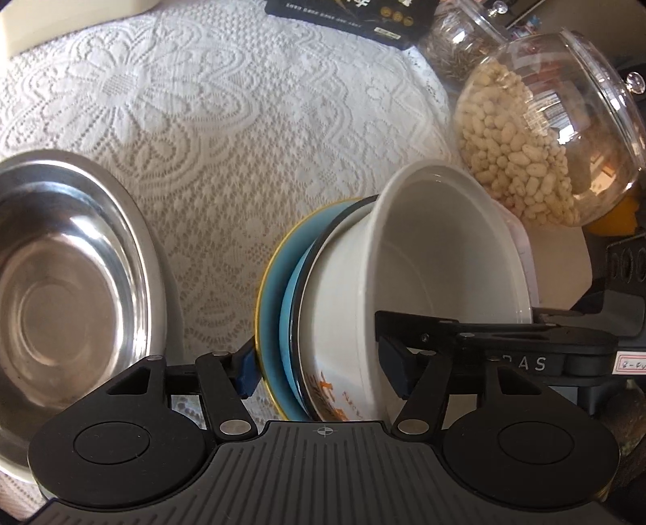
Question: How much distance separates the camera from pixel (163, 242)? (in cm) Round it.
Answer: about 18 cm

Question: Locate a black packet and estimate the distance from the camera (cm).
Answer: (355, 15), 31 cm

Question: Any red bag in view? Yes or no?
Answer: no

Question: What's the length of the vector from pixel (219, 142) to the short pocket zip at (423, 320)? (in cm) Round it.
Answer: short pocket zip not found

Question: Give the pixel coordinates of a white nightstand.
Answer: not in frame

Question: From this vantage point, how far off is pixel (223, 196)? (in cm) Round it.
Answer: about 21 cm

